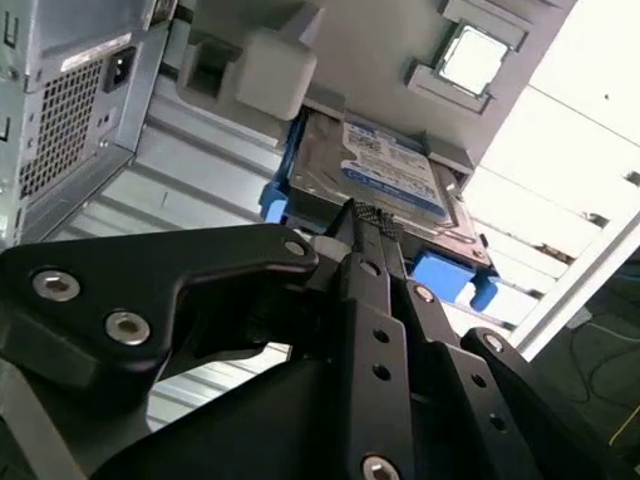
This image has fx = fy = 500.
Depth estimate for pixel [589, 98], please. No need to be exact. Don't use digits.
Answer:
thirty-four centimetres
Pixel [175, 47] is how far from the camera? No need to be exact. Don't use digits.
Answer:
thirty-four centimetres
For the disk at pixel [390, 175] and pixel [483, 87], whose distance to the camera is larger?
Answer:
pixel [483, 87]
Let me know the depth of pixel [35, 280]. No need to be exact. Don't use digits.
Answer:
seven centimetres
